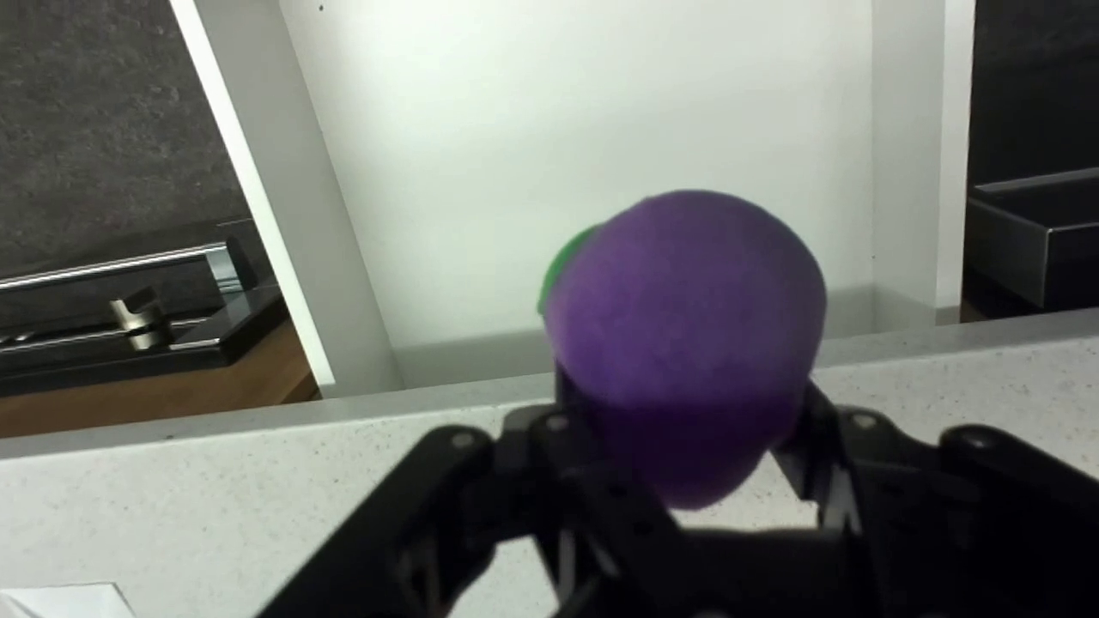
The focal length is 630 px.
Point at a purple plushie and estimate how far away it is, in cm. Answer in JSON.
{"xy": [684, 301], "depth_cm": 12.8}
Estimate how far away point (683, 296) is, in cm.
12.8
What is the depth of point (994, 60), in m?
0.994
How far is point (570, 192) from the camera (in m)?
0.440
